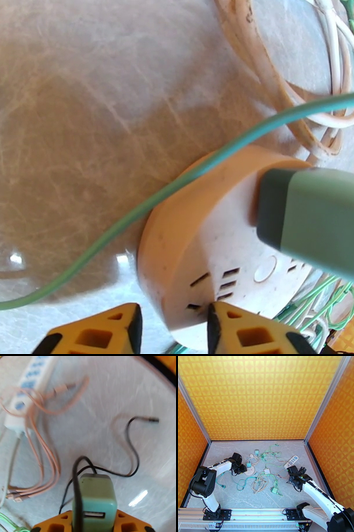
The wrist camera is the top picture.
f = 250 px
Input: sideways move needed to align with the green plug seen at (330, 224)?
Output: 1.6 inches to the right
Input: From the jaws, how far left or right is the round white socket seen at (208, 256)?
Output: 0.4 inches to the right
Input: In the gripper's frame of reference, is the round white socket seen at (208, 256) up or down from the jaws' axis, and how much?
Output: 1.1 inches up
